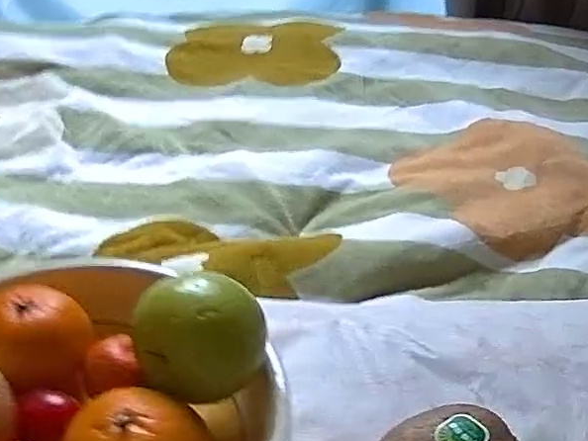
Prompt: If you slide a sheet of paper down over the printed photo from its top edge, which of the red tomato located at [48, 412] or the green apple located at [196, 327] gets hidden first?
Options: the green apple | the red tomato
Response: the green apple

Prompt: To place a cup beside the green apple on the side away from the red tomato located at [48, 412], should it go left or right of the green apple in the image?
Options: left | right
Response: right

Prompt: Suppose the robot picks up the red tomato located at [48, 412], then the green apple. Which way does its hand move between the picks, right or left?
Options: left | right
Response: right

